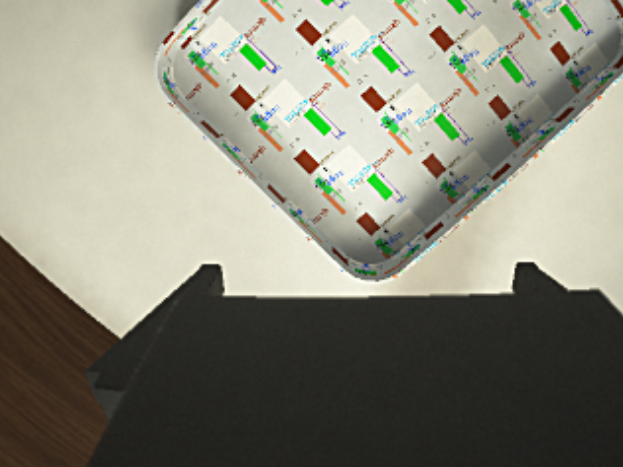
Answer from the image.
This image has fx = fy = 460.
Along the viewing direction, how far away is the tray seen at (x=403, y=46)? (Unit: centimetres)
28.0
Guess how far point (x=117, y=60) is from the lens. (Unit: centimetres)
29.6
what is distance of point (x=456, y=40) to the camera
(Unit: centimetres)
27.6
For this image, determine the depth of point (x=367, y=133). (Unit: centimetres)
30.2
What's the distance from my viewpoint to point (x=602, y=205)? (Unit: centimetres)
30.9
